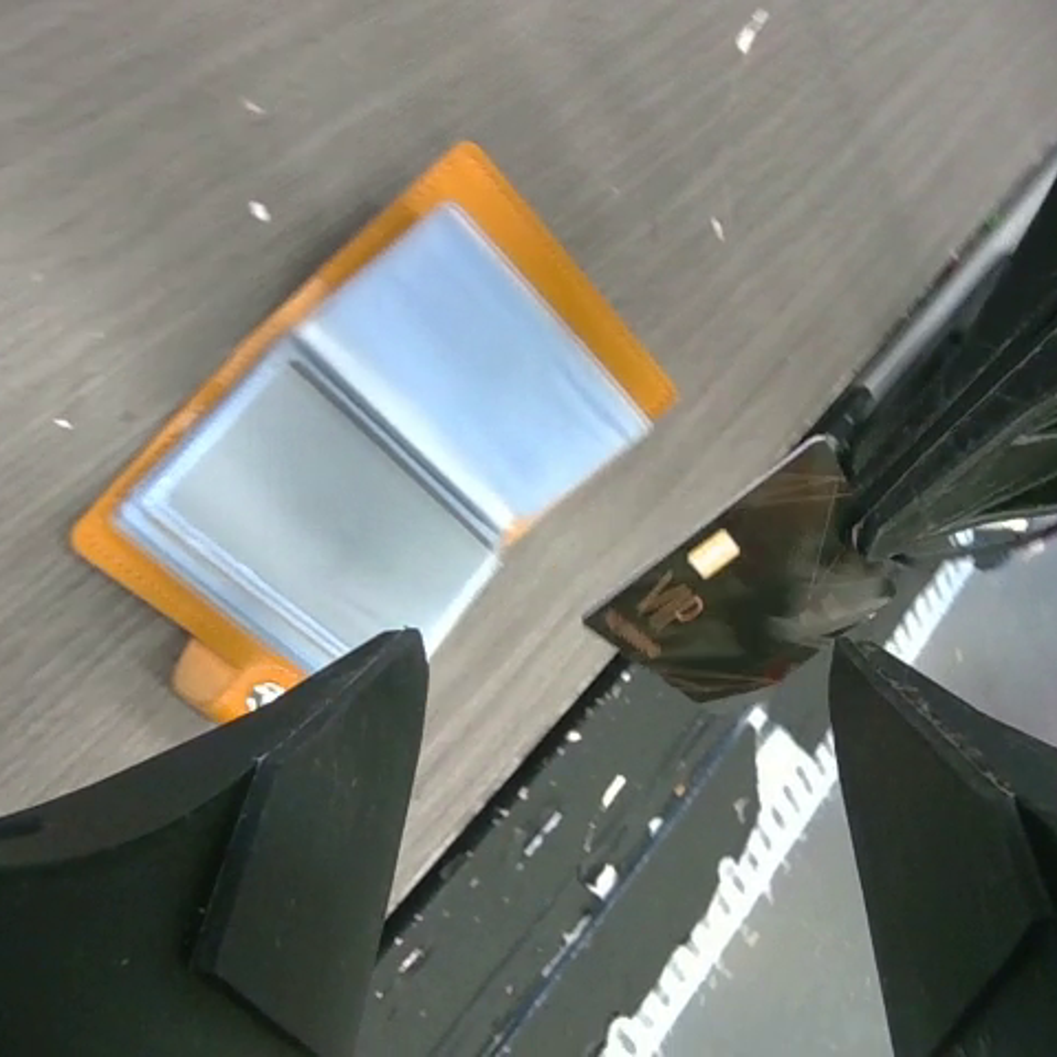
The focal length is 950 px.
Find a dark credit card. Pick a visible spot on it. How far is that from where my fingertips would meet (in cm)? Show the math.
Where the fingertips would meet: at (620, 649), depth ≈ 14.9 cm
Dark credit card: at (760, 589), depth ≈ 17.8 cm
Ahead = object depth - fingertip depth = 17.8 - 14.9 = 2.9 cm
Right of the fingertips ≈ 2.6 cm
Down from the fingertips ≈ -0.8 cm
Total distance = sqrt(ahead^2 + right^2 + down^2) = sqrt(2.9^2 + 2.6^2 + (-0.8)^2) = 4.0 cm
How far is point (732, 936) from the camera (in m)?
0.399
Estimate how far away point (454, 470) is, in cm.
29.5
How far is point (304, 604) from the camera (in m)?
0.270
